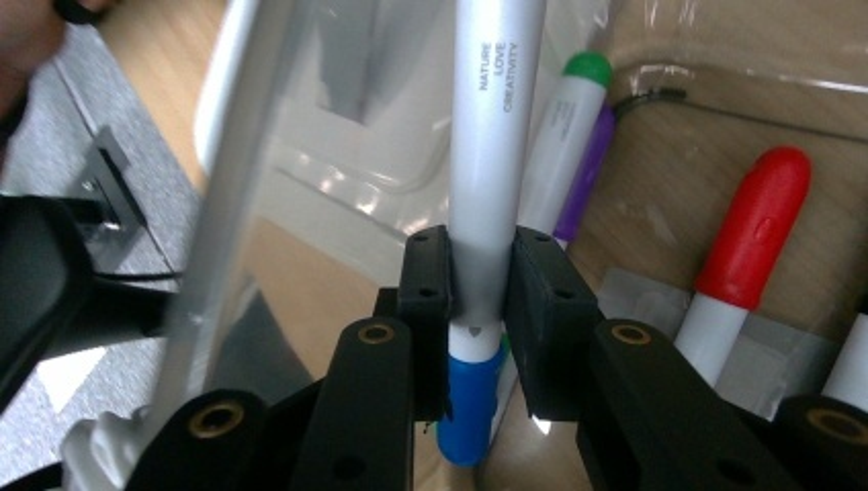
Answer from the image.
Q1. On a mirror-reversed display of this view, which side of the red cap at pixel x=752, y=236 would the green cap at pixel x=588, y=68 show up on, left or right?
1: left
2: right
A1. 2

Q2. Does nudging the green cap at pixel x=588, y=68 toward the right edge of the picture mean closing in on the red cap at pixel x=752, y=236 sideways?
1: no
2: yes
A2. 2

